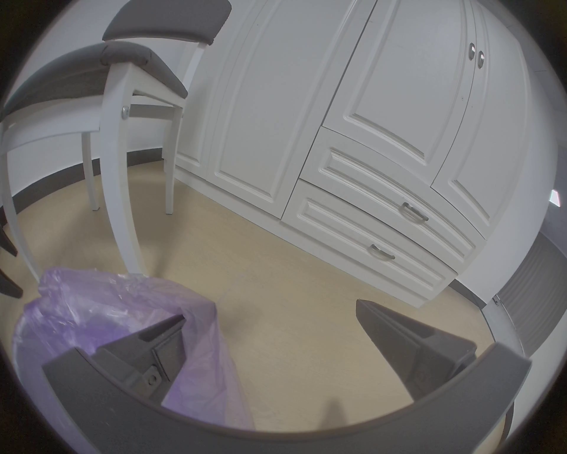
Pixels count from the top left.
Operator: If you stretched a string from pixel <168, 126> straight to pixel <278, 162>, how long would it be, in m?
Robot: 0.662
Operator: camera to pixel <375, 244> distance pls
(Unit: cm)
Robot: 50.6
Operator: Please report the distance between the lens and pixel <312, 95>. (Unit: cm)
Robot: 37.8
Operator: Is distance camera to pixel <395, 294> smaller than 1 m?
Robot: yes
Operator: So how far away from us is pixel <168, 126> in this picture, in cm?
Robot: 59.3
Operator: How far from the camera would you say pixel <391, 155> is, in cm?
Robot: 37.5
